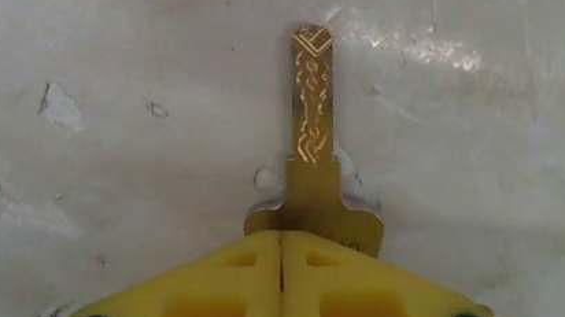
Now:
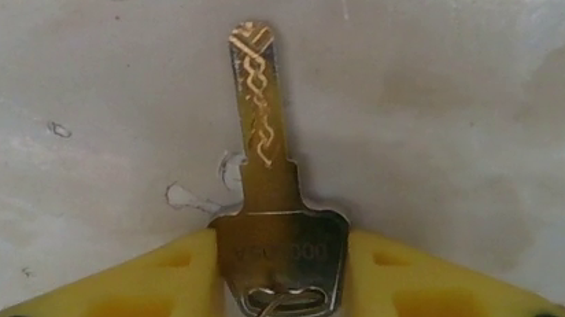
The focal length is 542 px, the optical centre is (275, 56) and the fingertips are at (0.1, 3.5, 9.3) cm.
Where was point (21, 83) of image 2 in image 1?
[125, 61]
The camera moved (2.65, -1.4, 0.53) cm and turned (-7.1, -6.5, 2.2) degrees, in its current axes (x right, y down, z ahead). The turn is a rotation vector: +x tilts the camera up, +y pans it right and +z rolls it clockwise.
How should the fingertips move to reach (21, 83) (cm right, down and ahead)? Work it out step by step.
Same point in image 1: (125, 61)
Lens distortion: small
With the camera's turn undone = (125, 61) rotated by (7.1, 6.5, -2.2) degrees = (188, -1)
Parallax in x = 188 - 21 = 167 px
Pixels from centre = 188 - 275 = -87 px
Depth = (focal length * move right - pixels from centre * move ahead) / parallax = (542 * 2.65 - (-87) * 0.53) / 167 = (1436.3 - (-46.11)) / 167 = 1482.41 / 167 = 8.9 cm
Right of the camera = (x - centre x) * depth / focal length = (21 - 275) * 8.9 / 542 = -4.2 cm
Down from the camera = (y - centre y) * depth / focal length = (83 - 56) * 8.9 / 542 = 0.4 cm
From the fingertips = (right, down, depth) - fingertips = (-4.2, 0.4, 8.9) - (0.1, 3.5, 9.3) = (-4.3, -3.1, -0.4) cm
Between the fingers? no
